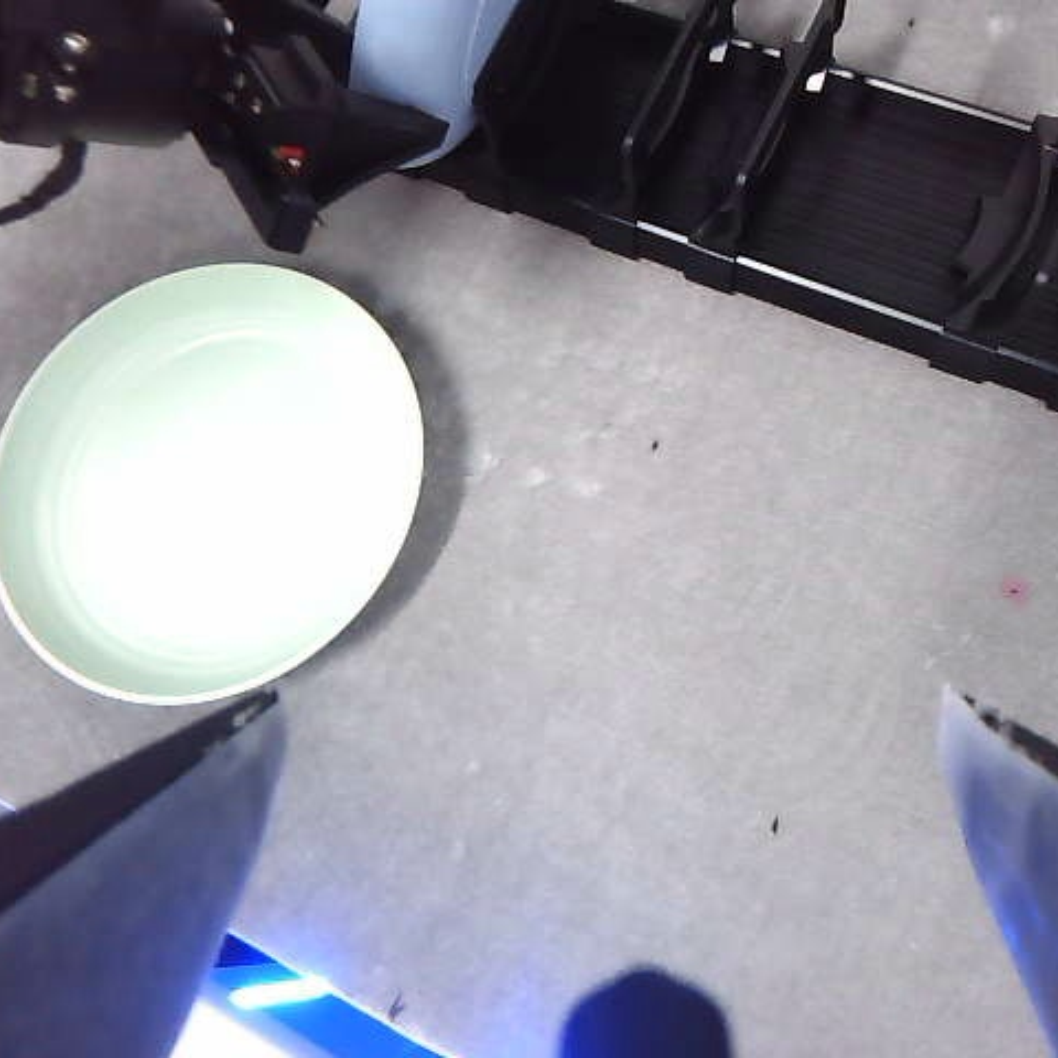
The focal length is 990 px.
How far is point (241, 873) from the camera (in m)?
0.115
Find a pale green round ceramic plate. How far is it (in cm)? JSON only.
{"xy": [206, 472], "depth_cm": 45.9}
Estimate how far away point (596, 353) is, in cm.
45.1
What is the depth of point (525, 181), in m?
0.450
